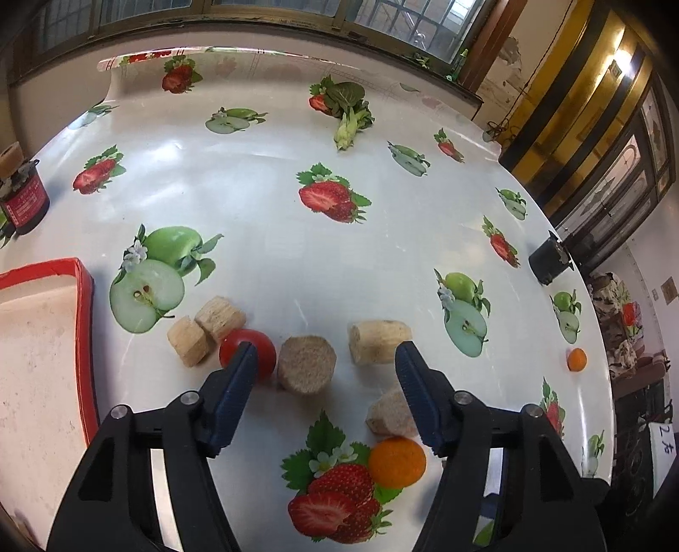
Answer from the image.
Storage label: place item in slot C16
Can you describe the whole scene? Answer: A table with a shiny, pale cover printed with strawberries and green apples fills most of the view, and a black gripper reaches in from the bottom. Tan chunks, a round red item and round orange items lie on it, with some leafy greens towards the far side. Behind the table are barred windows, and there is a doorway area to the right.
Is pixel (439,198) farther from the camera than pixel (150,294), or is it the other way around? Answer: Pixel (439,198).
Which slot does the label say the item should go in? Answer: Slot C16
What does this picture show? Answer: A black two-fingered gripper reaches over a table with a fruit-patterned cover, where several pieces of food and other small items are laid out.
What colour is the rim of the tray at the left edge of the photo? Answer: Red
Relative to the camera, is the orange at (397,461) farther off than the table at (263,204)? Answer: No.
